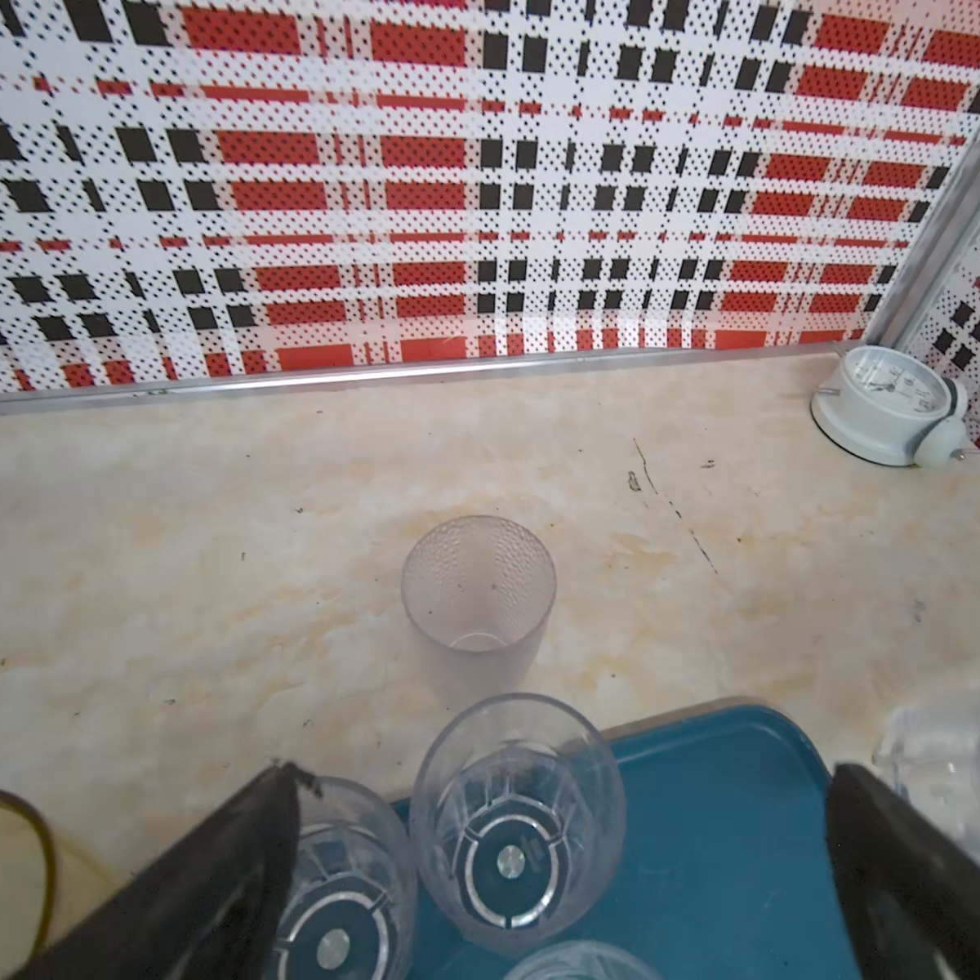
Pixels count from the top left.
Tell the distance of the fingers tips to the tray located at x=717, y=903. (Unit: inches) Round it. 10in.
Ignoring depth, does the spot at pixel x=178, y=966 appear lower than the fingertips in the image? Yes.
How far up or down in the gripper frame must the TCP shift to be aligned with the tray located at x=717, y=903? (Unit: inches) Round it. Down by 9in.
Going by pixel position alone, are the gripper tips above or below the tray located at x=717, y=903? Above.
